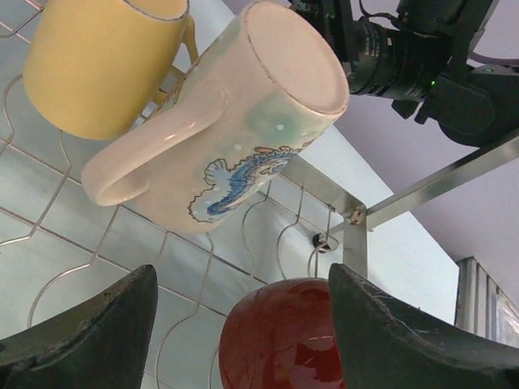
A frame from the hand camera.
Need depth of the dark red mug from the camera. Round it. Answer: 24 cm.
In which direction and by how much should the end effector translate sideways to align with the dark red mug? Round it. Answer: Right 2 cm.
